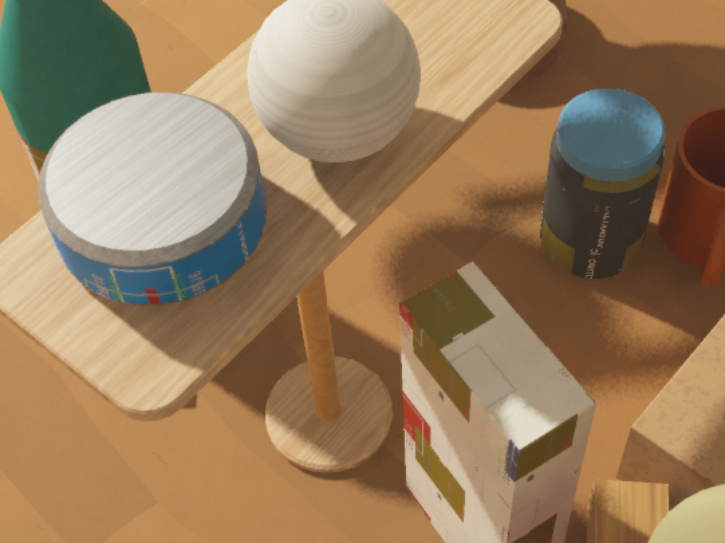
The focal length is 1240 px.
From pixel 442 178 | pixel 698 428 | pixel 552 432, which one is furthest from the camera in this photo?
pixel 442 178

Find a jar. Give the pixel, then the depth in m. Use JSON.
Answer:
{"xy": [602, 183], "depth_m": 0.702}

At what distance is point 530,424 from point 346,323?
278mm

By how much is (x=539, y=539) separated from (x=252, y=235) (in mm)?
233

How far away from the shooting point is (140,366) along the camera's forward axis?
18.28 inches

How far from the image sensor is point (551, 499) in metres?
0.570

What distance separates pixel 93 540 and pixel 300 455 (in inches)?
4.97

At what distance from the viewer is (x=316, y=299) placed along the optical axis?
2.027ft

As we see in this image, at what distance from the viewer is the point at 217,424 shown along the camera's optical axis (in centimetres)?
73.5

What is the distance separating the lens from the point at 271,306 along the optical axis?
0.477m

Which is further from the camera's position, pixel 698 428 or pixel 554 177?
pixel 554 177

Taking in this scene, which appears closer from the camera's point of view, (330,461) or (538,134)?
(330,461)

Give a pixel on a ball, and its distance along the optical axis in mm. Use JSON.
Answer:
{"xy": [334, 74], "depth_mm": 462}

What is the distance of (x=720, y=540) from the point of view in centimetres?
39.8

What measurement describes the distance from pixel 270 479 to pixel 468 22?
0.297 meters

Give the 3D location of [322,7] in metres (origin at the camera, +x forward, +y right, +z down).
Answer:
(0.469, -0.015, -0.100)

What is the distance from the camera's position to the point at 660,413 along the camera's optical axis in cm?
65.4

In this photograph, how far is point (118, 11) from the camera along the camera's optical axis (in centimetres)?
93.7

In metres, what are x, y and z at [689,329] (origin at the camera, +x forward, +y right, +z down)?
(0.757, 0.201, 0.035)
